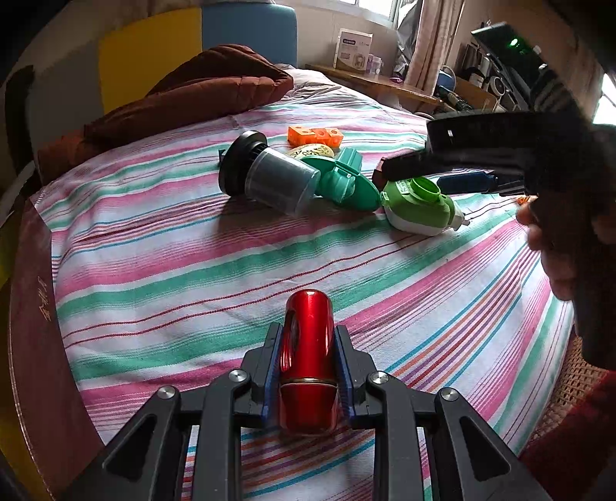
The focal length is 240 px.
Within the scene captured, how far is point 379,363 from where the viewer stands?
0.395 ft

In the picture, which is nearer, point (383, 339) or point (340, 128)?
point (383, 339)

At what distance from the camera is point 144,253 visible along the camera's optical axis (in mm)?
144

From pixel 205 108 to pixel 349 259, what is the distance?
0.327 metres

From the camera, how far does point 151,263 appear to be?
140mm

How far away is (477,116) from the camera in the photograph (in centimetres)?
7.3

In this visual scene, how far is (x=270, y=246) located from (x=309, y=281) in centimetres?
3.8

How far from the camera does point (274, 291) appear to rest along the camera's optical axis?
0.466ft

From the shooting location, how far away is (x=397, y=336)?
0.132m

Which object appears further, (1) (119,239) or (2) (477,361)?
(1) (119,239)

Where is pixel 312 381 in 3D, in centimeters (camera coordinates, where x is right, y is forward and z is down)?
(0.3, 8.8, 4.5)

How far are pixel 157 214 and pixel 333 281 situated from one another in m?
0.154

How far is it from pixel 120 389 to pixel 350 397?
0.387 feet

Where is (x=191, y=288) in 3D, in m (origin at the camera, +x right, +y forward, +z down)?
(-0.071, 0.134, 0.012)

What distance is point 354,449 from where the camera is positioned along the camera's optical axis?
0.294ft

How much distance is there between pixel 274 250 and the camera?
0.163m

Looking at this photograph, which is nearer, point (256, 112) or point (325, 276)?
point (325, 276)
